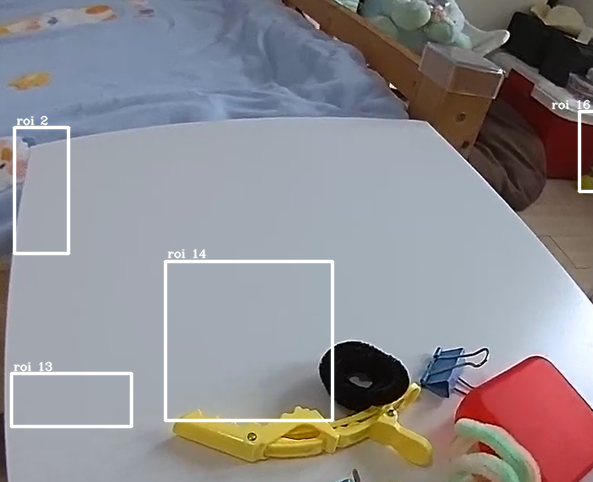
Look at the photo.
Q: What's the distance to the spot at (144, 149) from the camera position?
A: approximately 0.360m
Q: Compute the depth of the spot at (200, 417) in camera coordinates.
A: approximately 0.186m
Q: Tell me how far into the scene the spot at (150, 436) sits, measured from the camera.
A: approximately 0.189m
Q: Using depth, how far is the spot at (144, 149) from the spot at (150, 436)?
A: approximately 0.231m
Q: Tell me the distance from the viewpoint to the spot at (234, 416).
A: approximately 0.202m
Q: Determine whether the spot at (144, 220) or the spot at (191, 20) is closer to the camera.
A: the spot at (144, 220)
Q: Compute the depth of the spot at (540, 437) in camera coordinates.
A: approximately 0.184m
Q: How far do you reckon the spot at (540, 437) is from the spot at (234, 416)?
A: approximately 0.131m
